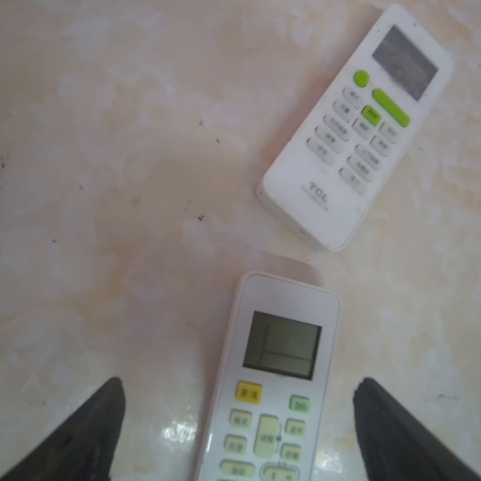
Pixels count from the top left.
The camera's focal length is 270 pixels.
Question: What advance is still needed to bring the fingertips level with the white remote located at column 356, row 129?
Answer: 9.3 cm.

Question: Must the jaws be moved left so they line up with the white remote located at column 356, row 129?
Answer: No.

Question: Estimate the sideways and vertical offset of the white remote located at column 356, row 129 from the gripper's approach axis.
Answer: 6.6 cm right and 7.3 cm up.

